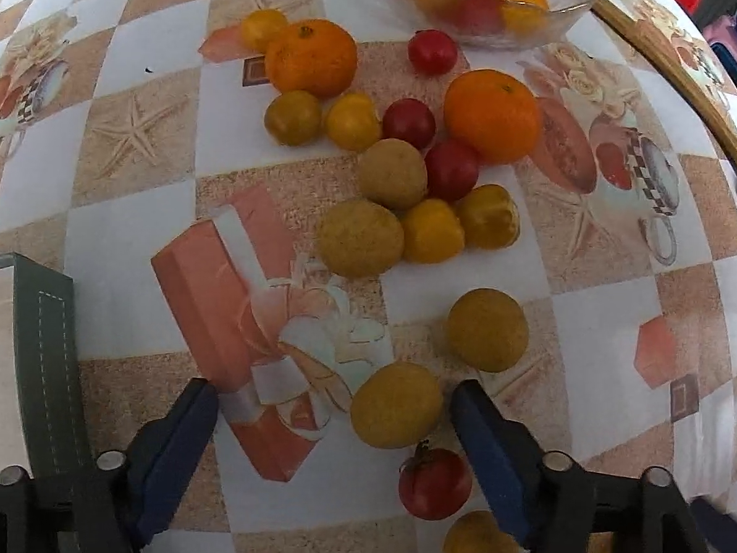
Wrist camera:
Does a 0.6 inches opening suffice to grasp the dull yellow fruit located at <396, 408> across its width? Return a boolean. false
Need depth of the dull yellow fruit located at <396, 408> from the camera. 3.9 inches
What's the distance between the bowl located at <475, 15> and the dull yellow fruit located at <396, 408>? 6.0 inches
